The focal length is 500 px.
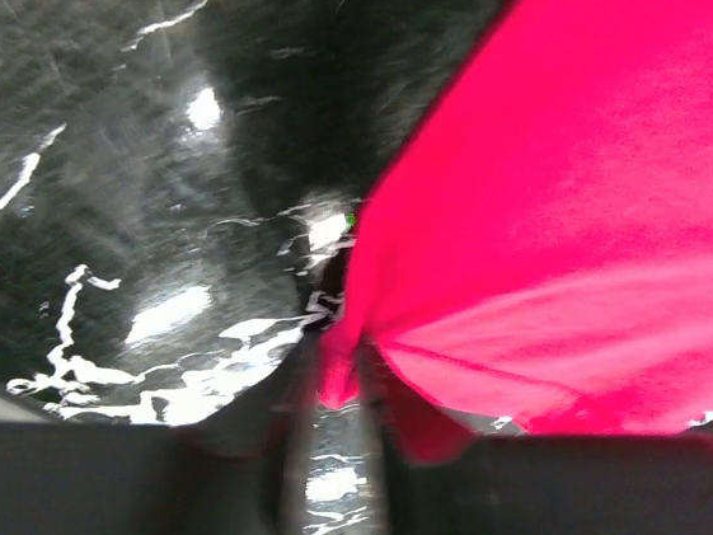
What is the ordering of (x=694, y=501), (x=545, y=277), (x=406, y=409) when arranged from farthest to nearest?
(x=545, y=277) > (x=406, y=409) > (x=694, y=501)

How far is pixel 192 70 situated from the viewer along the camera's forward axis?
0.09 metres

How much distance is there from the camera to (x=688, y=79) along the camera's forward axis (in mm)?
97

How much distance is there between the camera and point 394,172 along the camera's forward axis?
0.11 metres

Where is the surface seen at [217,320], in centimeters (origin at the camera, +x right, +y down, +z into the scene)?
(-4.0, 1.5, 14.0)

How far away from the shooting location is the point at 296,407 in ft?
0.29

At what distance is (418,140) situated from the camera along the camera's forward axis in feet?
0.35

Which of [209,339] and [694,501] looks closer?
[694,501]

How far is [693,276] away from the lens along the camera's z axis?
5.24 inches

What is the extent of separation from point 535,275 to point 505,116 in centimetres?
4.4

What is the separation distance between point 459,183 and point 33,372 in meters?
0.14

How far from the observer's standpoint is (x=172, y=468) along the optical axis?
0.03 m

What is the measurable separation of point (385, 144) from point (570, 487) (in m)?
0.09

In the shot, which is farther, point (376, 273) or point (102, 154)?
point (376, 273)

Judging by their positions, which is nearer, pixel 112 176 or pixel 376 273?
pixel 112 176

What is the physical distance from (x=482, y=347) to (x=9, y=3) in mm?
135

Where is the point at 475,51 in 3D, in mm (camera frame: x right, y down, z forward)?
(22, -40, 94)

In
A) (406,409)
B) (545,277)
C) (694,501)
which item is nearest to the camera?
(694,501)

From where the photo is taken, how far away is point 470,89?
98 millimetres

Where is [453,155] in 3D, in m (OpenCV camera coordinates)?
(0.021, -0.024, 0.107)

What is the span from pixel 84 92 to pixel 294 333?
3.24 inches

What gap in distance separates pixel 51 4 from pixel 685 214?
5.44 inches

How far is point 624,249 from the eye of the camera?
125 millimetres
